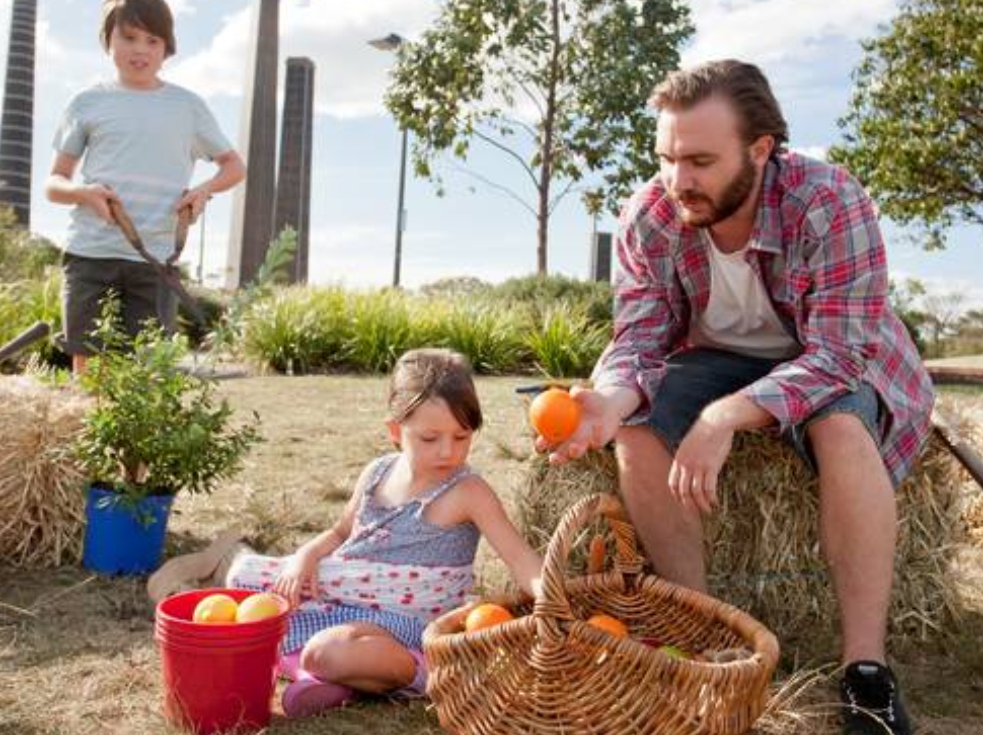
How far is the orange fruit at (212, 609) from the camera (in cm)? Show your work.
Edges: (194, 609), (237, 609)
True span ≈ 8.8 cm
Span in the image = 237 - 194 = 43 px
Focal length ≈ 1010 px
Depth = focal length × true span / span in the image = 1010 × 8.8 / 43 = 206.7 cm
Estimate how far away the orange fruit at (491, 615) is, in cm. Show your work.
Edges: (463, 625), (511, 612)
True span ≈ 10.0 cm
Span in the image = √((511 - 463)² + (625 - 612)²) = 50 px
Depth = focal length × true span / span in the image = 1010 × 10.0 / 50 = 202.0 cm
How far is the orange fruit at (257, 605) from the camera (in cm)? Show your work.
Edges: (236, 612), (285, 605)
True span ≈ 9.9 cm
Span in the image = √((285 - 236)² + (612 - 605)²) = 49 px
Depth = focal length × true span / span in the image = 1010 × 9.9 / 49 = 204.1 cm
